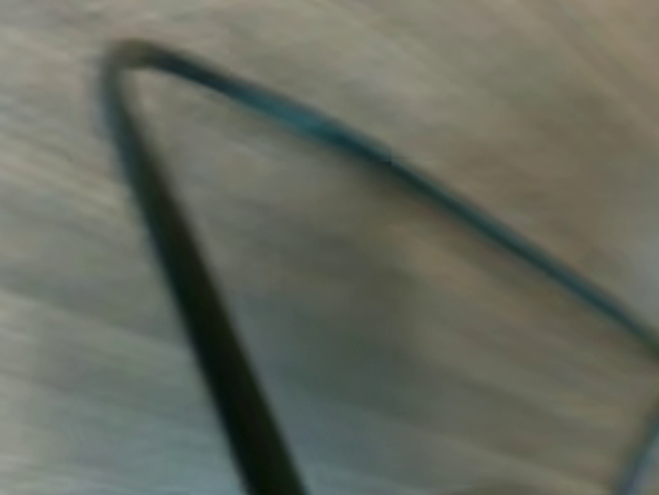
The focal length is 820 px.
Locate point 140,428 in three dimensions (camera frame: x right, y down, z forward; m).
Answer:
(-0.032, 0.031, 0.140)

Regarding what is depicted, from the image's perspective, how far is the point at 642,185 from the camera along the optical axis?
7.23 inches

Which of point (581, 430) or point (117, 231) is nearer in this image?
point (117, 231)

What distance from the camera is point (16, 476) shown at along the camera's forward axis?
0.432 ft

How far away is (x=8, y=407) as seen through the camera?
12.9 cm

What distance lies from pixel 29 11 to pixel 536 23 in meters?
0.09

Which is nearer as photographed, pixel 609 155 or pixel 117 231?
pixel 117 231

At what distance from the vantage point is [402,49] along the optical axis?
0.484 ft

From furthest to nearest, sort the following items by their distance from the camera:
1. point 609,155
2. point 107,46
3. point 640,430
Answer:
point 640,430, point 609,155, point 107,46

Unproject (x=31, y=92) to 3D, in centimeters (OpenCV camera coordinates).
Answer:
(-4.2, -2.2, 12.1)

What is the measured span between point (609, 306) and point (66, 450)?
0.12 metres

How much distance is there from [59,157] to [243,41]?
3.4 cm

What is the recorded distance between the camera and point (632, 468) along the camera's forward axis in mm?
204

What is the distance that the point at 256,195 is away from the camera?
0.14 m

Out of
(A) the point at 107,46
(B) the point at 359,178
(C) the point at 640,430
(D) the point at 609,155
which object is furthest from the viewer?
(C) the point at 640,430

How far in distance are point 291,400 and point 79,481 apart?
0.128 feet

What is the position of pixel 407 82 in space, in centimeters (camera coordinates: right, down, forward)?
(1.4, -3.0, 14.9)

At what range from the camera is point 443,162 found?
157 mm

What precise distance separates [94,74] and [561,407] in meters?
0.12

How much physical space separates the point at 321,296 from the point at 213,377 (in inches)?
0.97

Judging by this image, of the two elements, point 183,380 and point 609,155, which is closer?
point 183,380

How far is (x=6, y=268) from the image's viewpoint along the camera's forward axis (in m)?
0.12

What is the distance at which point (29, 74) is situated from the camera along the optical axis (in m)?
0.12
